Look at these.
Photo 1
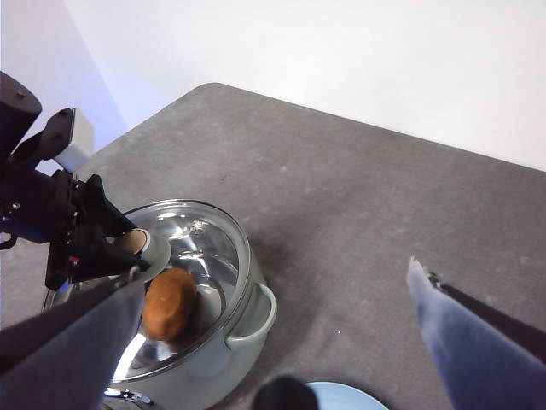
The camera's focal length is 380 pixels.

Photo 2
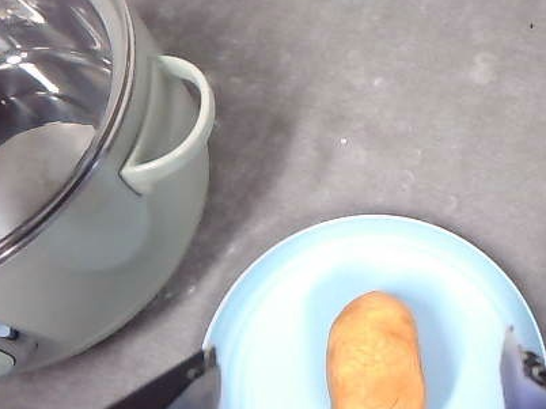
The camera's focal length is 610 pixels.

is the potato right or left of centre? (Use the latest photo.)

right

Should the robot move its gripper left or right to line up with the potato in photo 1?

left

